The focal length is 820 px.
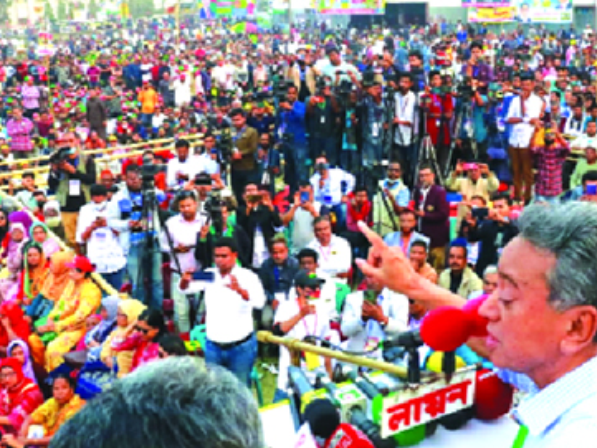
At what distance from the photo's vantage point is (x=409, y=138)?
968cm

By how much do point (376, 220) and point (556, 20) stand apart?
19.5 meters

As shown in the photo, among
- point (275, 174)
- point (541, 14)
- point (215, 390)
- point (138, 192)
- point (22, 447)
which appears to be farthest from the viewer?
point (541, 14)

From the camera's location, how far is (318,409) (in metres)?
2.19

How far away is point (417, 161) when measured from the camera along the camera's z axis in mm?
9678

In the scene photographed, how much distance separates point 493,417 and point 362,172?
761 cm

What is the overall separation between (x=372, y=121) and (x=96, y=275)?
419 centimetres

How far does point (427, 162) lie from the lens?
974cm

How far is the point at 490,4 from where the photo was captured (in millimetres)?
29104

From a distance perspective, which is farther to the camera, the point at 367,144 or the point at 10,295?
the point at 367,144

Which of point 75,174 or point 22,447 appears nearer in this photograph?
point 22,447

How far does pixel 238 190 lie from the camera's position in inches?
382

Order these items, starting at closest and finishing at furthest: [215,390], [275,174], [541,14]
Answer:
[215,390] < [275,174] < [541,14]

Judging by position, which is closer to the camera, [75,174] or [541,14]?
[75,174]

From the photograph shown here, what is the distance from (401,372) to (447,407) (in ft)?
0.52

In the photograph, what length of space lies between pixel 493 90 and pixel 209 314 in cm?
747

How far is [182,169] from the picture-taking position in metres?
9.74

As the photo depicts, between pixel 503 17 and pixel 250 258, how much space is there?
23.5 metres

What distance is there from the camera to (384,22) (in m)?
40.2

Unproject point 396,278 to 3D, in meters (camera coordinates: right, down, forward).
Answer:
(0.26, 0.14, 2.15)

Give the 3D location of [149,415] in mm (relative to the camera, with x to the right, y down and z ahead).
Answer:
(-189, 245, 1065)

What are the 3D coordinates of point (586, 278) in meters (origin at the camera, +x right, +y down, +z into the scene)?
(0.56, 0.11, 1.57)

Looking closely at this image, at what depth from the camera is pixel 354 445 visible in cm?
204
